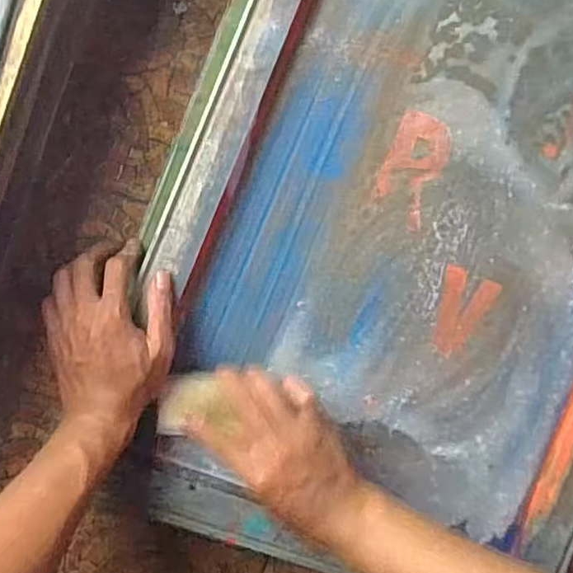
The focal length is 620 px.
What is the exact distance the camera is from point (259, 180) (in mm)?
541

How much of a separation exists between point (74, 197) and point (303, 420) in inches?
10.96

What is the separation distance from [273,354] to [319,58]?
27.2 cm

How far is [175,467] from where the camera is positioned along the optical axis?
1.871 feet

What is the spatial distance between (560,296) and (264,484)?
13.10 inches

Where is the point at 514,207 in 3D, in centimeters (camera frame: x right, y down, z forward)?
(21.2, -7.9, 58.9)

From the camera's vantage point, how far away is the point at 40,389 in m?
0.574

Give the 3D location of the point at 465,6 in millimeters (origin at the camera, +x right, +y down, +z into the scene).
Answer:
(162, -258, 542)

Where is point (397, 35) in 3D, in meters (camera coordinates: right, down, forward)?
(0.100, -0.229, 0.538)

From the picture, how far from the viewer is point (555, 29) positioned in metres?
0.567

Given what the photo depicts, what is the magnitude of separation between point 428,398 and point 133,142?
36.7cm

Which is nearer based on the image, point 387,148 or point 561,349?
point 387,148

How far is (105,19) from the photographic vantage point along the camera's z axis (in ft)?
1.651

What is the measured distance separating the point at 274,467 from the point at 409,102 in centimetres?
33.4

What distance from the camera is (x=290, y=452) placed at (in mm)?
506

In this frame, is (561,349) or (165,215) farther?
(561,349)

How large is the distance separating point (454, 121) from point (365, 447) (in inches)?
12.37

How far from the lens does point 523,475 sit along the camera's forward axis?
0.646 m

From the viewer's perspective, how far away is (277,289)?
56.9cm

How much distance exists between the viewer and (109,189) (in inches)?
21.40
